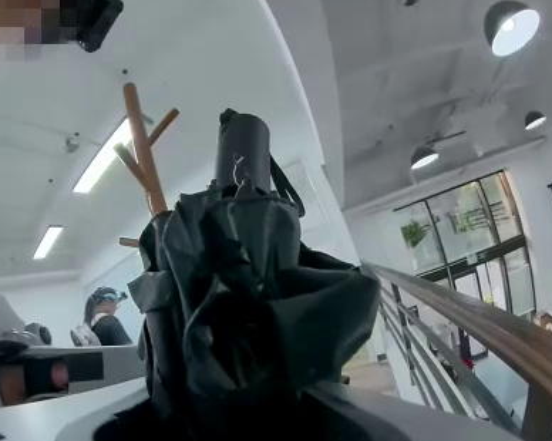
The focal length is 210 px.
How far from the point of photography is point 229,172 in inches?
4.58

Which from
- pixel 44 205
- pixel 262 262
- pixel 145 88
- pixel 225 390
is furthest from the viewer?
pixel 44 205

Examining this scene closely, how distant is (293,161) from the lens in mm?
2601

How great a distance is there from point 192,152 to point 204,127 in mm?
420

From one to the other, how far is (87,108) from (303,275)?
329.9 cm

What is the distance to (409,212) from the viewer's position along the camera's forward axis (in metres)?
4.93

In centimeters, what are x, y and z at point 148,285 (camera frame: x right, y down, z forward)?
(-5.2, 2.5, 7.5)

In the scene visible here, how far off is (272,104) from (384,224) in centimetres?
386.4

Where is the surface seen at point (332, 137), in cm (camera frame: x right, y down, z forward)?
(50.4, -74.3, 194.8)

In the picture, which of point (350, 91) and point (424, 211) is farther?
point (424, 211)

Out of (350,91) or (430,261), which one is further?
(430,261)

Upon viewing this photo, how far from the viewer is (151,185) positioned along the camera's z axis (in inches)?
13.53

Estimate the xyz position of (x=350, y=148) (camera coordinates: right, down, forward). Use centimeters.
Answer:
(150.4, -146.1, 439.8)

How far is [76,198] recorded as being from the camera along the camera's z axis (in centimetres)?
279.0

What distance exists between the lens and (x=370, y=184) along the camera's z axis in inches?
186.99

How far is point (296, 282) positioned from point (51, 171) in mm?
4084

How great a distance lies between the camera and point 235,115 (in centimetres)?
13.9

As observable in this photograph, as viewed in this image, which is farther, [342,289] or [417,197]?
[417,197]

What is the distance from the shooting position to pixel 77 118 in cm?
199.8

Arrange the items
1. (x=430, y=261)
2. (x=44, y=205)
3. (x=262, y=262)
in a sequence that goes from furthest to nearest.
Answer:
(x=430, y=261) > (x=44, y=205) > (x=262, y=262)

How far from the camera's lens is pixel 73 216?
300.7cm

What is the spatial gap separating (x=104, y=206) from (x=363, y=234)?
549.1 centimetres

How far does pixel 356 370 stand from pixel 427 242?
4031mm
